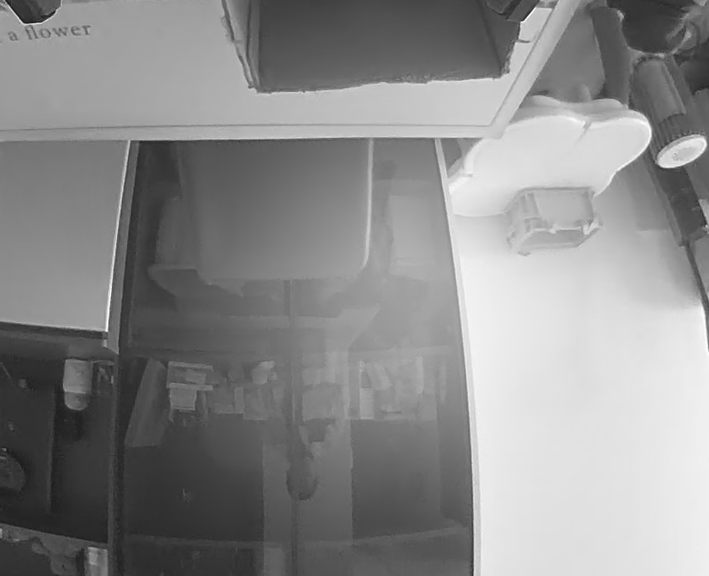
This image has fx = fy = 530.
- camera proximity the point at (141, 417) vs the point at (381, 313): The point at (141, 417).
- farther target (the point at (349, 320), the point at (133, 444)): The point at (349, 320).
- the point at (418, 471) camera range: 1.30 metres.
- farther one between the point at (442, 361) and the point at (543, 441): The point at (543, 441).
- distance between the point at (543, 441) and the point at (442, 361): 0.60 metres.
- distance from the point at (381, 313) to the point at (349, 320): 0.09 metres.
